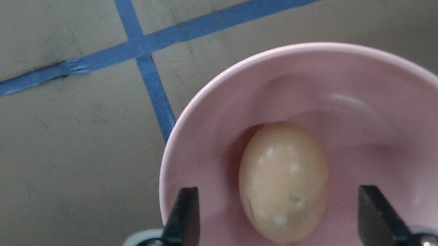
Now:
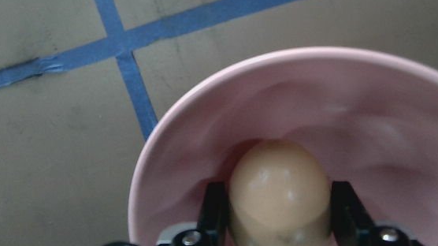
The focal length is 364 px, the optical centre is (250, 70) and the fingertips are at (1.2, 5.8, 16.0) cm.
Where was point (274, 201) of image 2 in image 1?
[281, 176]
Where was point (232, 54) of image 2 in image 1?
[238, 53]
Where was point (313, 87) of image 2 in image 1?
[308, 79]
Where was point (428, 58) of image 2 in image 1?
[402, 52]
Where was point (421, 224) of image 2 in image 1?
[401, 193]
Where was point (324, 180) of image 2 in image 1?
[322, 155]
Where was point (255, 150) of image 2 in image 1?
[263, 131]
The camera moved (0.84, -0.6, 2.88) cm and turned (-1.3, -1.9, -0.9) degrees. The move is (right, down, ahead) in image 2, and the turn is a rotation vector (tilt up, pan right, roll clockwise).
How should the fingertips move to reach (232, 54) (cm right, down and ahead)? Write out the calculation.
Same point in image 1: (238, 53)
Lens distortion: small
Corrected for the turn = (238, 53) rotated by (1.3, 1.9, 0.9) degrees = (250, 45)
Shift in x = 250 - 232 = 18 px
Pixels from centre = 250 - 250 = 0 px
Depth = (focal length * move right - pixels from centre * move ahead) / shift = (364 * 0.84 - 0 * 2.88) / 18 = (305.76 - 0) / 18 = 305.76 / 18 = 17.0 cm
Right of the camera = (x - centre x) * depth / focal length = (232 - 250) * 17.0 / 364 = -0.8 cm
Down from the camera = (y - centre y) * depth / focal length = (54 - 70) * 17.0 / 364 = -0.7 cm
Offset = (right, down, depth) - fingertips = (-0.8, -0.7, 17.0) - (1.2, 5.8, 16.0) = (-2.0, -6.5, 1.0) cm
Would closing now pinch that exact spot? no
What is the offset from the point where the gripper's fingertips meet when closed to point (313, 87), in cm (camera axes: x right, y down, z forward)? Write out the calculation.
Same point in image 1: (308, 79)
Lens distortion: small
Corrected for the turn = (308, 79) rotated by (1.3, 1.9, 0.9) degrees = (320, 72)
Shift in y = 72 - 87 = -15 px
Pixels from centre = 72 - 70 = 2 px
Depth = (focal length * move down - pixels from centre * move ahead) / shift = (364 * (-0.6) - 2 * 2.88) / (-15) = (-218.4 - 5.76) / (-15) = -224.16 / (-15) = 14.9 cm
Right of the camera = (x - centre x) * depth / focal length = (313 - 250) * 14.9 / 364 = 2.6 cm
Down from the camera = (y - centre y) * depth / focal length = (87 - 70) * 14.9 / 364 = 0.7 cm
Offset = (right, down, depth) - fingertips = (2.6, 0.7, 14.9) - (1.2, 5.8, 16.0) = (1.4, -5.1, -1.1) cm
Would closing now pinch that exact spot? no
